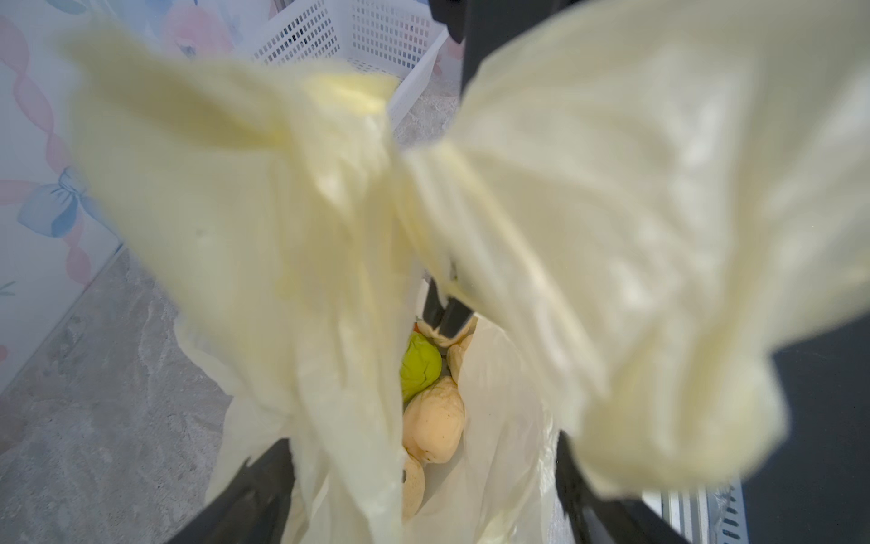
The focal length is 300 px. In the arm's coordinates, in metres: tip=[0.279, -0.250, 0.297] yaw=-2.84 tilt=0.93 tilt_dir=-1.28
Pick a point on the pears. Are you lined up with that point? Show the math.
Pears: pixel (434, 426)
Going straight down, the gripper lands at: (425, 441)
Error right in the picture ≈ 0.009 m
Error up in the picture ≈ 0.011 m
Picture right, in the arm's axes = (cos(yaw), sin(yaw)) = (cos(-2.84), sin(-2.84)) = (-0.955, -0.297)
Picture up, in the arm's axes = (-sin(yaw), cos(yaw)) = (0.297, -0.955)
Move = error right × picture right + error up × picture up = 0.009 × (-0.955, -0.297) + 0.011 × (0.297, -0.955) = (-0.005, -0.013) m
Goal = tip + move = (0.279, -0.250) + (-0.005, -0.013) = (0.274, -0.263) m
Length of the move = √((-0.005)² + (-0.013)²) = 0.014 m
Lined up (within 0.02 m)? 0.014 < 0.02, so yes
